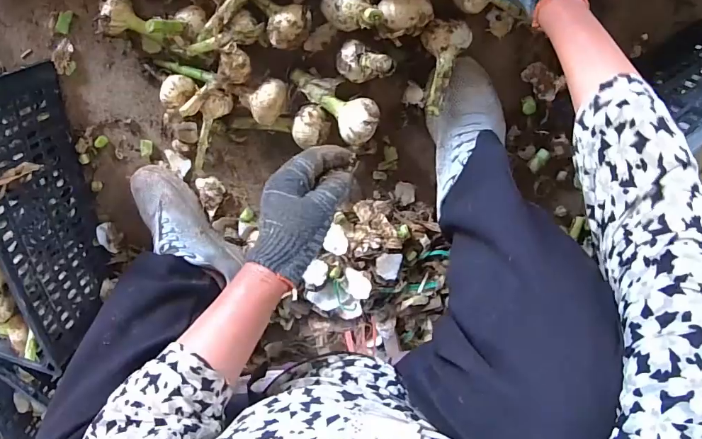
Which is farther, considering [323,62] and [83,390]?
[323,62]

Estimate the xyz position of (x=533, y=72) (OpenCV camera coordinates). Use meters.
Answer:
(0.239, -0.183, 0.502)

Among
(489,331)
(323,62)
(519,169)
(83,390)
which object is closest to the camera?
(489,331)

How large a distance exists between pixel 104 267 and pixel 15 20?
46.1 cm

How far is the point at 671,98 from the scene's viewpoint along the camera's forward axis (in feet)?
1.208

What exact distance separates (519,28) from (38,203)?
0.718m

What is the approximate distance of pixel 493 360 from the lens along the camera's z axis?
0.210 metres

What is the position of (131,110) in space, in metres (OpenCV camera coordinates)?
(-0.319, -0.155, 0.563)

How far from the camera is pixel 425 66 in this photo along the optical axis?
497 millimetres

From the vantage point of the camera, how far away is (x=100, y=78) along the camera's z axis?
0.544 metres

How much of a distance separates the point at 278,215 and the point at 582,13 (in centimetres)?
30.3

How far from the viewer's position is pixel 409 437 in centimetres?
21.8

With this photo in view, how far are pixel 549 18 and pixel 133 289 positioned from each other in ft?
1.776

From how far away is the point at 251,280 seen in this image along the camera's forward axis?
1.130 feet

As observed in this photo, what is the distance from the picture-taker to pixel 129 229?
0.674 m

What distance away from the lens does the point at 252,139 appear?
571mm

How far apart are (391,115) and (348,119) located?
2.66 inches

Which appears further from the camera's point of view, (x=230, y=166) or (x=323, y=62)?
(x=230, y=166)

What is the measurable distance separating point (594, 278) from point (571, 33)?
0.190 meters

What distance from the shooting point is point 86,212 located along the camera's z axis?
63.5 cm

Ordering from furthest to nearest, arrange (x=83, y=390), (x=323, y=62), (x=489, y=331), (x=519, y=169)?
(x=519, y=169) → (x=323, y=62) → (x=83, y=390) → (x=489, y=331)

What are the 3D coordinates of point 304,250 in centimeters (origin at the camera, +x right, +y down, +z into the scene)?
(-3.8, 2.6, 35.5)

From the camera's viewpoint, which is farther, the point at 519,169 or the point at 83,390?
the point at 519,169
